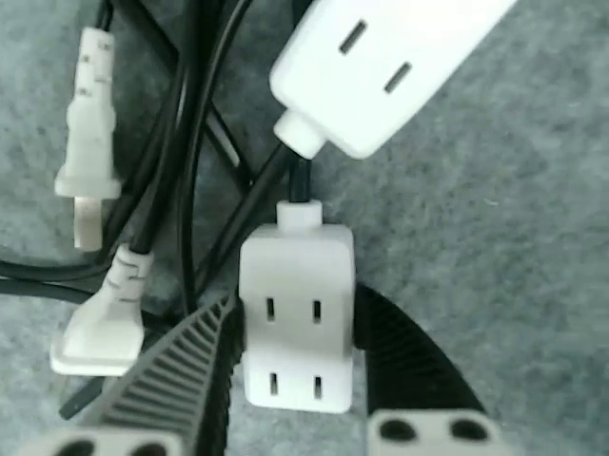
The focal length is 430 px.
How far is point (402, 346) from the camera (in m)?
0.10
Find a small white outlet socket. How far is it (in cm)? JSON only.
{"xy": [294, 285], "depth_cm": 10.3}
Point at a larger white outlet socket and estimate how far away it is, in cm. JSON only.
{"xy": [380, 67], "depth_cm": 8.5}
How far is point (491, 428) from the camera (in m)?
0.07
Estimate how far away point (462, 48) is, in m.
0.08
